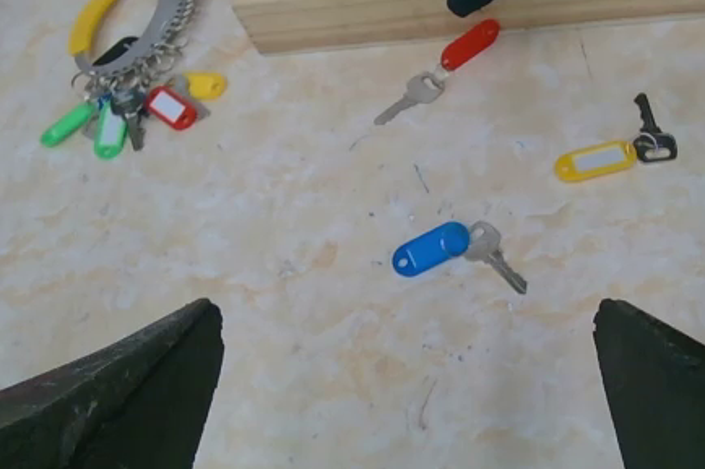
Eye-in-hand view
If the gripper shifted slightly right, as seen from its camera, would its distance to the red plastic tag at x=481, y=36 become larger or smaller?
smaller
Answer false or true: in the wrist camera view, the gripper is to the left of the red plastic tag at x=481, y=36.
true
